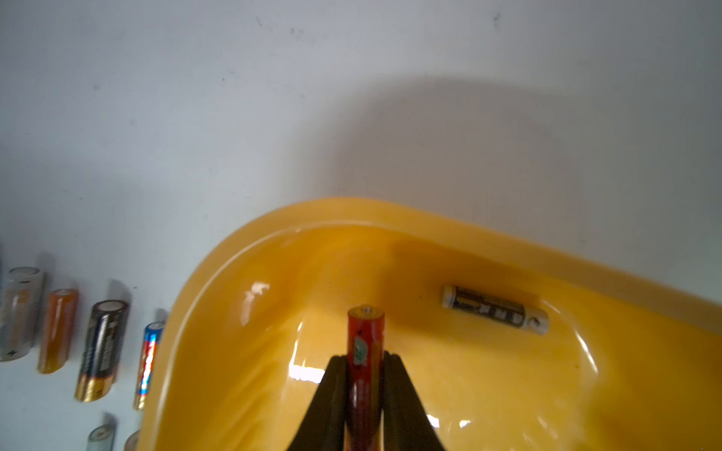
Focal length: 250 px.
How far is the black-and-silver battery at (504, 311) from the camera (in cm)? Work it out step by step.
Actual size ≈ 4.3 cm
Edges: (443, 294), (548, 324)
Size in the image = √((548 − 443)² + (324 − 294)²) = 109 px
Depth = focal length × actual size ÷ size in the image = 250 × 4.3 ÷ 109 = 9.9 cm
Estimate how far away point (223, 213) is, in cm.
12.6
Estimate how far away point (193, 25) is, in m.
0.124
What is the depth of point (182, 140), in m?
0.127
